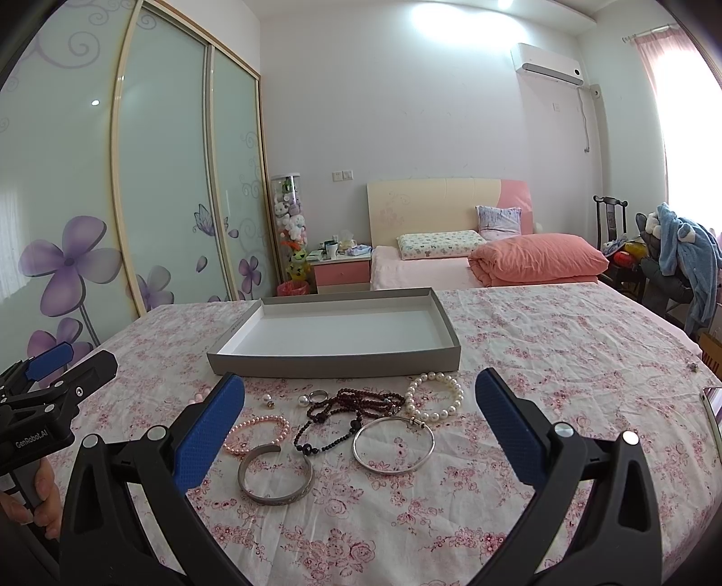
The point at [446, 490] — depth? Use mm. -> Approximately 168 millimeters.
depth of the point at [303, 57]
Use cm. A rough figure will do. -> Approximately 185 centimeters.
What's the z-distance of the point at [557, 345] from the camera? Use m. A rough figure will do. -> Approximately 0.32 meters.
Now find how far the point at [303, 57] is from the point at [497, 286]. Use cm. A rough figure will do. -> Approximately 254 centimeters.
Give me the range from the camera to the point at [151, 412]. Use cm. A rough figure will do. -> Approximately 26 centimeters.
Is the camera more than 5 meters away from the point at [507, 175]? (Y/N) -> N.
